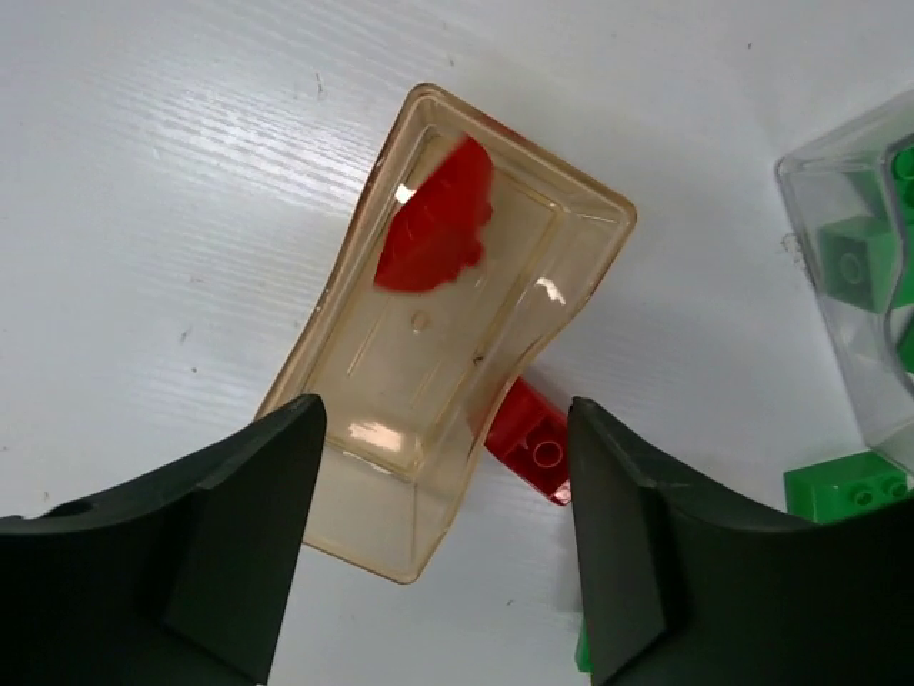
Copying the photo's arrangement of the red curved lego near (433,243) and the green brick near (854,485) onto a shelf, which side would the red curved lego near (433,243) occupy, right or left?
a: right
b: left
b
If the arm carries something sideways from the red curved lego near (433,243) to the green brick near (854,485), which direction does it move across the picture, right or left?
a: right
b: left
a
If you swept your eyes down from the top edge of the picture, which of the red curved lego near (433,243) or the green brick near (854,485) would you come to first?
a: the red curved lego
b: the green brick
a
